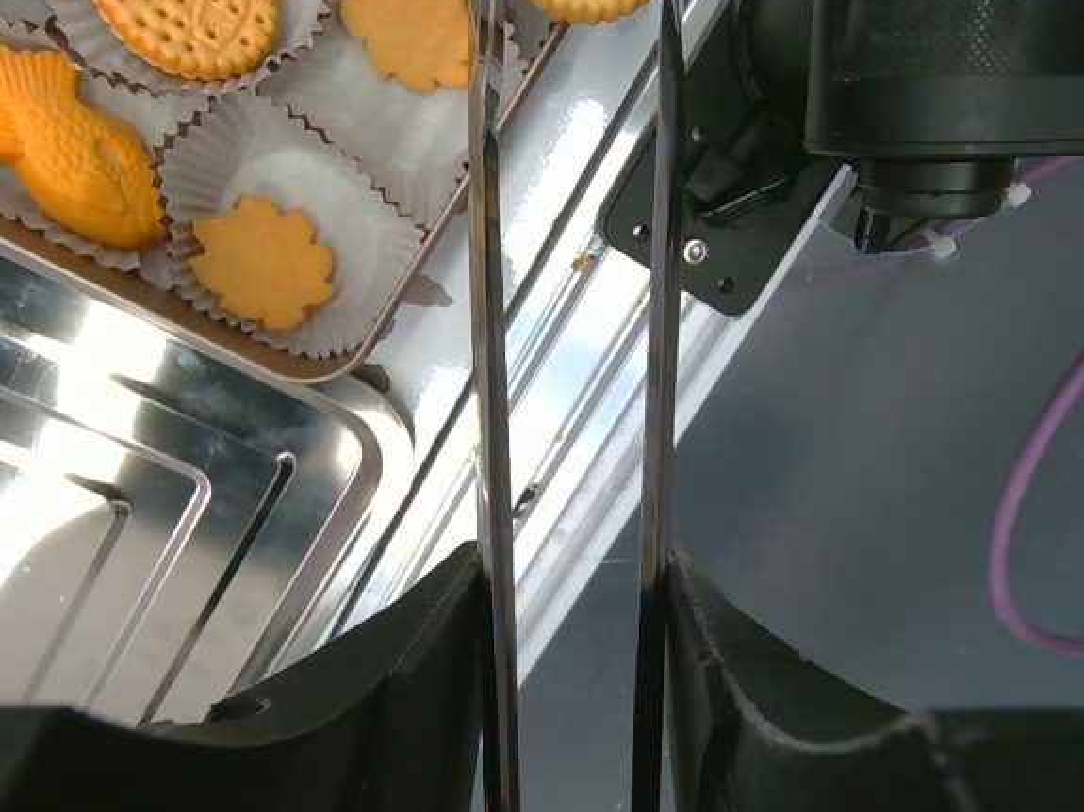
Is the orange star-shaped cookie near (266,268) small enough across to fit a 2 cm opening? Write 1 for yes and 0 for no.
0
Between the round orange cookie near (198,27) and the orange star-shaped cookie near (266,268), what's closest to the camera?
The round orange cookie.
